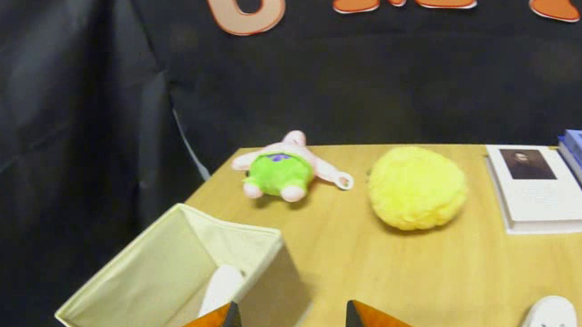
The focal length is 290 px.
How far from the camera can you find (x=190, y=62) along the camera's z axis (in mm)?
982

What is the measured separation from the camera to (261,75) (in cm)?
89.9

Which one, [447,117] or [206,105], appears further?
[206,105]

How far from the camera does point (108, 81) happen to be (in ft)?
2.843

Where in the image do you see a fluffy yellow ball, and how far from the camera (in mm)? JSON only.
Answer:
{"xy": [417, 188], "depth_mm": 409}

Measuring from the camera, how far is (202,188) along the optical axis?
77.0 cm

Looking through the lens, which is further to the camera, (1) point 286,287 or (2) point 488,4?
(2) point 488,4

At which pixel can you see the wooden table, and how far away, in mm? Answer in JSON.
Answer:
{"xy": [482, 273], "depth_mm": 331}

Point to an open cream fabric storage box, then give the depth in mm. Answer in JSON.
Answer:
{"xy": [132, 291], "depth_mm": 317}

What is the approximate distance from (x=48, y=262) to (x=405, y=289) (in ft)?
3.182

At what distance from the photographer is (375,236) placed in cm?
46.1

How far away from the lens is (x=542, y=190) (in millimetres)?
384

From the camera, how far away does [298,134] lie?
77.5cm

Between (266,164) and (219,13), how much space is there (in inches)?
25.45

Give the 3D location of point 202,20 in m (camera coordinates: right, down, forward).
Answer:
(-0.299, -0.568, 0.867)

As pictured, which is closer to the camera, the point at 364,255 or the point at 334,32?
the point at 364,255

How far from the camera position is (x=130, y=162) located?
37.30 inches

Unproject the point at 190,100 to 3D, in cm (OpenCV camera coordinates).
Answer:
(-38.4, -28.5, 107.2)

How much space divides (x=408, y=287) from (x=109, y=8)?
1.336 m

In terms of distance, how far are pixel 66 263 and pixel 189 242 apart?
0.679 meters

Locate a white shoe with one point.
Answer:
[222, 287]
